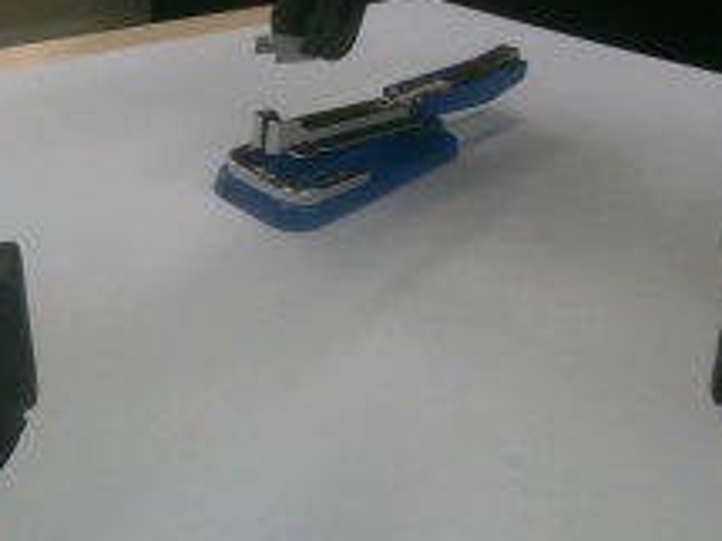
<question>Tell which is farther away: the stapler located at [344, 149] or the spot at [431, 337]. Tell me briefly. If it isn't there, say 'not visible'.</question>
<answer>It's the stapler located at [344, 149].</answer>
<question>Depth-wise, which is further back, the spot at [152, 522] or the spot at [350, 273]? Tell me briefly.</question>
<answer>The spot at [350, 273] is further away.</answer>
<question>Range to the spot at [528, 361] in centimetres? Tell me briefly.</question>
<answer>Maybe 25.4 cm.</answer>
